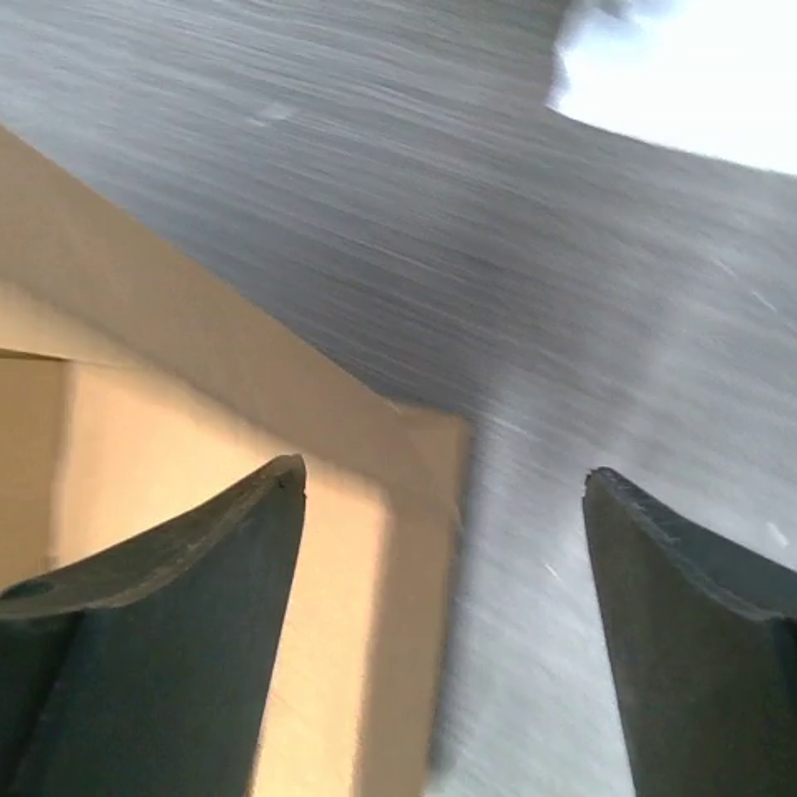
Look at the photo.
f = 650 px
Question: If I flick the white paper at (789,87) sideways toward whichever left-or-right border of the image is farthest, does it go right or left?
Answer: left

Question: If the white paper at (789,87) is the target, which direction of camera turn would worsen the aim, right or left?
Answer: left

